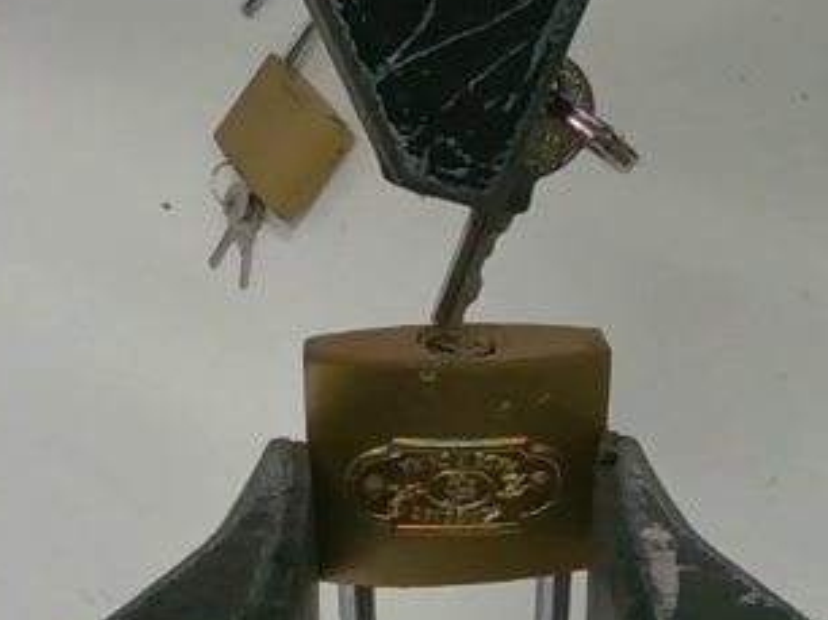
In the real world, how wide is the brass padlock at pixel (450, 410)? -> 34mm.
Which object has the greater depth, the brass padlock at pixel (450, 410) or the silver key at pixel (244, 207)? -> The silver key.
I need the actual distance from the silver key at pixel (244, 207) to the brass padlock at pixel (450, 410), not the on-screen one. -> 435mm.
